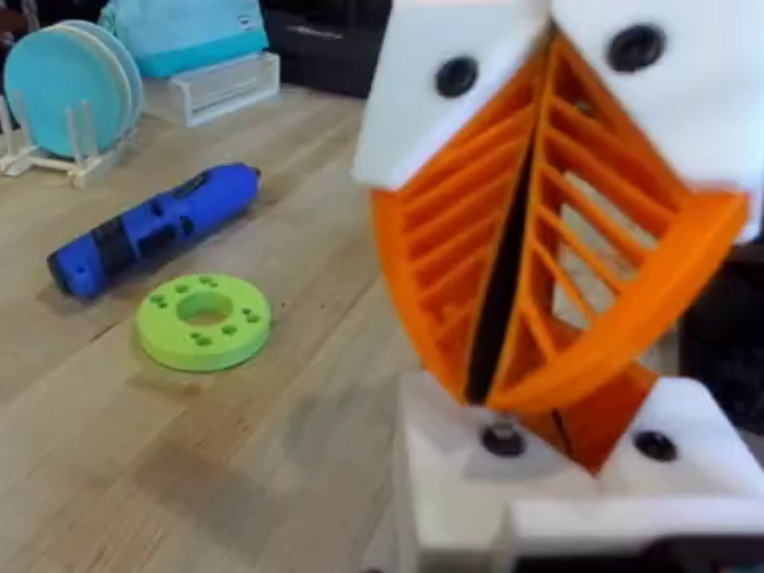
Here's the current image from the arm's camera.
> Give your best guess for how wide the blue screwdriver seen at (155, 231) is. Reply in plain English.
Approximately 4.5 cm.
> Depth estimate for the blue screwdriver seen at (155, 231), please. Reply in plain English.
44.9 cm from the camera.
> Tell me the distance from the viewpoint to the green disc seen at (206, 320). Reply in plain English.
About 41.3 cm from the camera.
